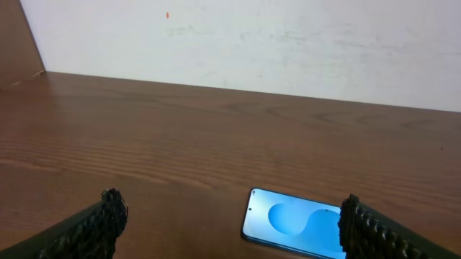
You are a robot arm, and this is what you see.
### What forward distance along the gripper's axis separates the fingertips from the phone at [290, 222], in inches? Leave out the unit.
5.1

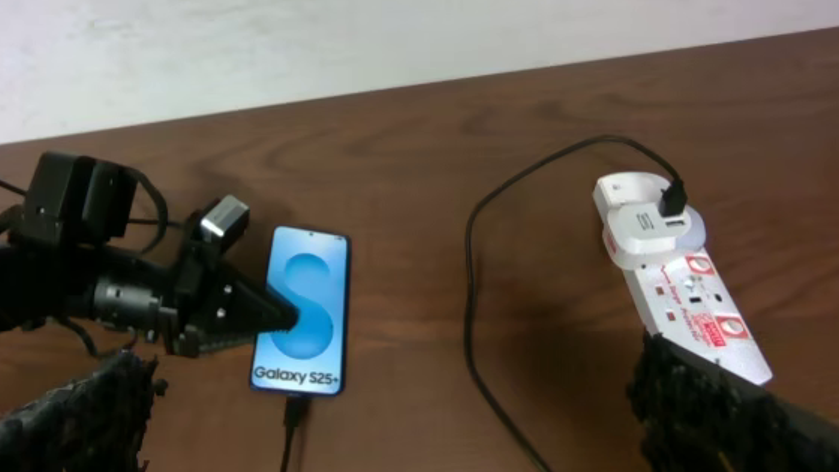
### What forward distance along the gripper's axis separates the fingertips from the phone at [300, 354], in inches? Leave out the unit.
9.7

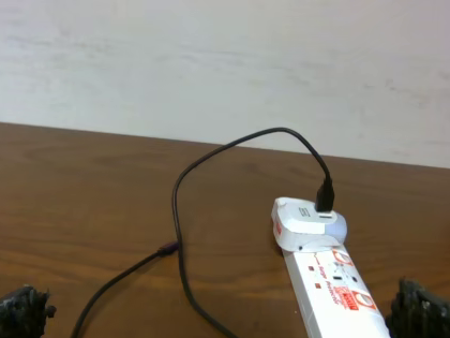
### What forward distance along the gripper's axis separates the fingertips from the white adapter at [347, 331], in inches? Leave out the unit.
5.2

